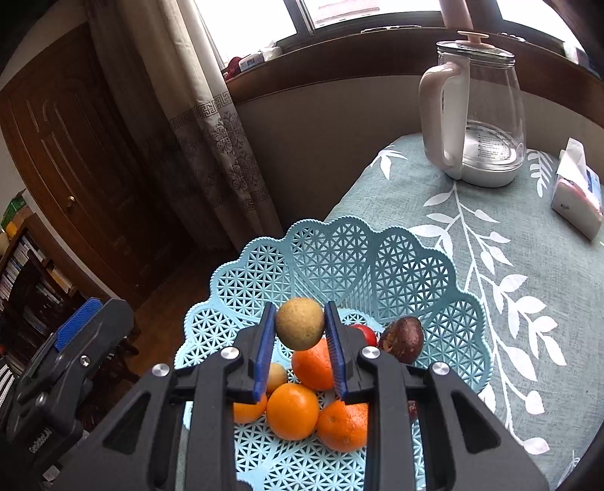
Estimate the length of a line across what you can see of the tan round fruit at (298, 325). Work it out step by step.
True size ≈ 2.6 cm
Edge pixels: (298, 351), (300, 297)
Size in pixels = √((300 - 298)² + (351 - 297)²) = 54 px
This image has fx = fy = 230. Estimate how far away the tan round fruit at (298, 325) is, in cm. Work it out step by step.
Distance from the camera = focal length · true size / size in pixels = 230 · 2.6 / 54 = 11.1 cm
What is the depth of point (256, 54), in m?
0.524
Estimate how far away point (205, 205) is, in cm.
125.9
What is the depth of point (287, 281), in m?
0.202
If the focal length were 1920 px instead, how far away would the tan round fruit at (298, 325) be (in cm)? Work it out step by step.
Distance from the camera = focal length · true size / size in pixels = 1920 · 2.6 / 54 = 92.4 cm
